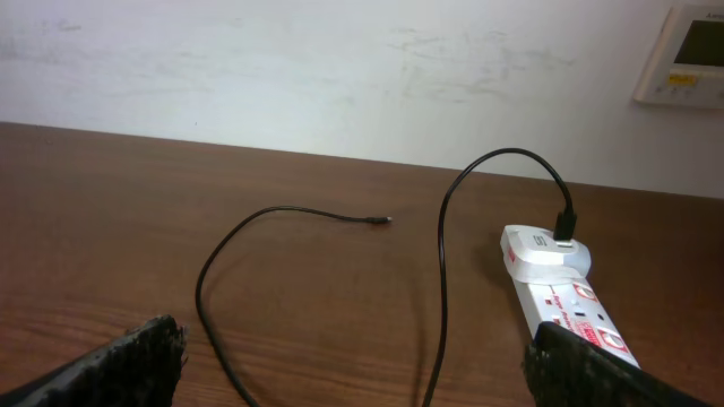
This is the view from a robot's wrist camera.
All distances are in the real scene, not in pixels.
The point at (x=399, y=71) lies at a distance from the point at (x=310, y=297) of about 36.9 cm.
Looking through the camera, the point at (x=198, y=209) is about 45.9 cm away.
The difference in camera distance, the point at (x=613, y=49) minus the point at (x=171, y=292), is 16.6 cm.
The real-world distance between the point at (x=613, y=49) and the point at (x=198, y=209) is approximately 59.6 cm.
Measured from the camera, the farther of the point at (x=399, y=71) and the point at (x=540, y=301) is the point at (x=399, y=71).
